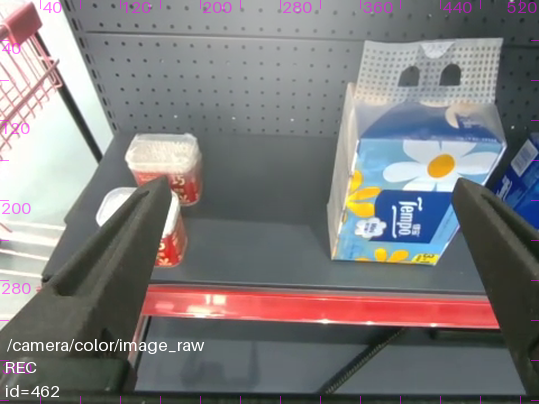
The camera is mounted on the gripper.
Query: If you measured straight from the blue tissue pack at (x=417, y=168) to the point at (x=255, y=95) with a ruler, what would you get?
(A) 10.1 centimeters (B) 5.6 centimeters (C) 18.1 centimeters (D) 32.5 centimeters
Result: D
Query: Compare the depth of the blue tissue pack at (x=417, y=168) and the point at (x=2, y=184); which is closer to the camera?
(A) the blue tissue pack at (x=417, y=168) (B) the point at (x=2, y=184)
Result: A
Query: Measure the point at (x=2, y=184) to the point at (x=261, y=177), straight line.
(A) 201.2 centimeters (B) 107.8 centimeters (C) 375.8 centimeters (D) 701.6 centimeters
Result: B
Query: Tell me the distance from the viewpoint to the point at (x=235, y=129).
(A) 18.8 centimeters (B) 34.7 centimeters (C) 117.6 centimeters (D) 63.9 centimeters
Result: D
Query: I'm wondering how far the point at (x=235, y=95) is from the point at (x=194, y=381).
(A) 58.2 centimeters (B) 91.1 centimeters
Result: A
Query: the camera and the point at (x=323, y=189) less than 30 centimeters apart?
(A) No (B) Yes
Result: A
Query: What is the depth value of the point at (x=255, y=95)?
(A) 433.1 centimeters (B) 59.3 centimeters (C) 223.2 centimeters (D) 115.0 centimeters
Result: B
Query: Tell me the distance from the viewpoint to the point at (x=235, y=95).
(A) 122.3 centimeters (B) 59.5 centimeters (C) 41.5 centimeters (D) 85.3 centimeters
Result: B
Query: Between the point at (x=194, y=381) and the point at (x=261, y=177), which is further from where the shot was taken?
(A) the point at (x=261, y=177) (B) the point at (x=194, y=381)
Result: B
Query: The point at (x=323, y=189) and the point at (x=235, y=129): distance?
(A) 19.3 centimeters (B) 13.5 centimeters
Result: A
